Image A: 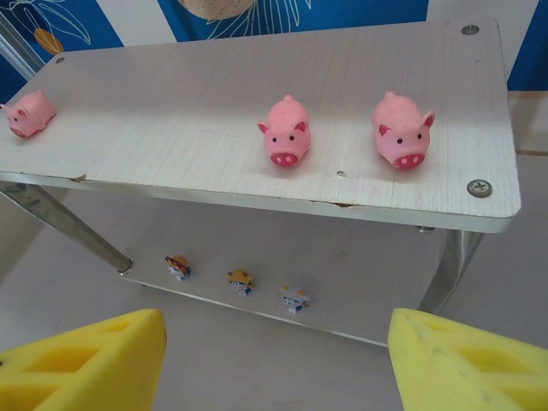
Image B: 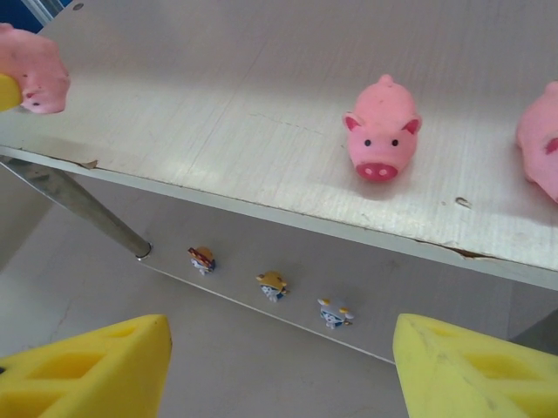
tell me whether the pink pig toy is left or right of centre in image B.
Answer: Right
